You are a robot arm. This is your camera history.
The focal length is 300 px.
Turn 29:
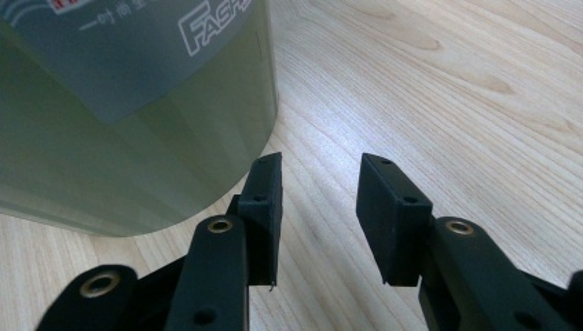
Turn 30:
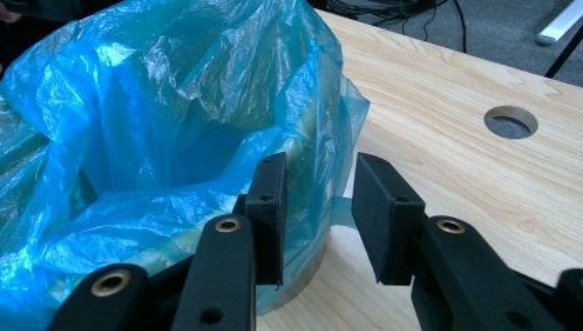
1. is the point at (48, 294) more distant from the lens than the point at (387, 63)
no
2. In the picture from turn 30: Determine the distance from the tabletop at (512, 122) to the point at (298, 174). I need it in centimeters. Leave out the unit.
32.9
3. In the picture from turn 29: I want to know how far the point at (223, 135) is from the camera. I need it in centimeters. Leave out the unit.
12.9
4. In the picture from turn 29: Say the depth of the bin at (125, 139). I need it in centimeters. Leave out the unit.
9.3
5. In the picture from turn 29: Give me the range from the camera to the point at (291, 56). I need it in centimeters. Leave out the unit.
20.5
